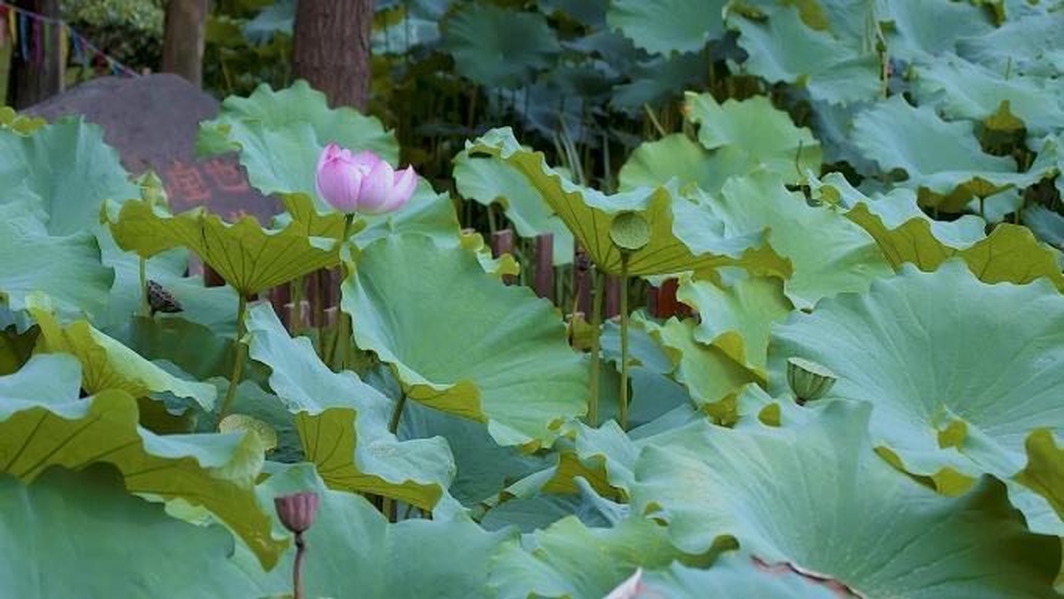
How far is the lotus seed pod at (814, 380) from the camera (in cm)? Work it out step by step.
Opposite edges: (786, 380), (836, 380)
Actual size ≈ 8.4 cm
Size in the image = 836 − 786 = 50 px
Focal length ≈ 3830 px
Depth = focal length × actual size / size in the image = 3830 × 8.4 / 50 = 643.4 cm
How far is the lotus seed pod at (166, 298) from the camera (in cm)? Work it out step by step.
Opposite edges: (147, 303), (181, 303)
Actual size ≈ 6.2 cm
Size in the image = 181 − 147 = 34 px
Depth = focal length × actual size / size in the image = 3830 × 6.2 / 34 = 698.4 cm
